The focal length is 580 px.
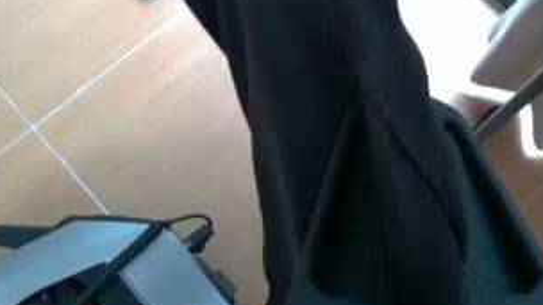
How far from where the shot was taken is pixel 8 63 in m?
1.328

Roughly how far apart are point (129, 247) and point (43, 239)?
0.138 meters

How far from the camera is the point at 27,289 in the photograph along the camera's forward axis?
0.953m

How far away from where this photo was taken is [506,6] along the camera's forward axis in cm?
127.4

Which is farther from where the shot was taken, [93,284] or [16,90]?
[16,90]

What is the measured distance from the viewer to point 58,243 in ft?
3.180

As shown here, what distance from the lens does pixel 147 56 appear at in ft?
4.326

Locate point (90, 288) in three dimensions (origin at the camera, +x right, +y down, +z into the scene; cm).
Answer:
(-27.6, 21.3, 95.1)

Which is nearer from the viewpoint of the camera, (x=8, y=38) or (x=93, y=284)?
(x=93, y=284)

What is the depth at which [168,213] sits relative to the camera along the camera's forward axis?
1.238 m

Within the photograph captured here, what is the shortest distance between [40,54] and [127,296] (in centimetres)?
63.9

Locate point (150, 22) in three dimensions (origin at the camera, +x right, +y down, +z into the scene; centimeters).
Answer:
(-26.2, -29.2, 133.6)

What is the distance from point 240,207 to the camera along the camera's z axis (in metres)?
1.236

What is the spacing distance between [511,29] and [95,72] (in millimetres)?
875

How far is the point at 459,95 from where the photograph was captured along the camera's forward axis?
1.253 m

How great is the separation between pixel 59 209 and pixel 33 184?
79 mm

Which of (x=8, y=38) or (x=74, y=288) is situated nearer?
(x=74, y=288)

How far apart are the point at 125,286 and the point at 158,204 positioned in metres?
0.306

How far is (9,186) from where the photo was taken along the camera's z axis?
1.266 m

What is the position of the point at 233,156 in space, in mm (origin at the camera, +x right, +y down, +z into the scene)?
(-75, 9, 1262)

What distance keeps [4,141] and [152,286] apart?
1.795ft
